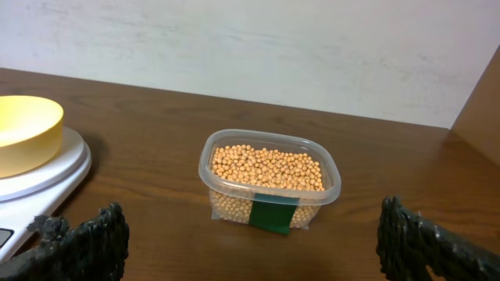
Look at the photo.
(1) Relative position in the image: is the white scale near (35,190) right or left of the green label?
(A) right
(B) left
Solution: (B)
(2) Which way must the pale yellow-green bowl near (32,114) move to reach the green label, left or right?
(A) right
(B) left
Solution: (A)
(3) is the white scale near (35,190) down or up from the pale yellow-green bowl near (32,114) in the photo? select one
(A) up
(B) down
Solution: (B)
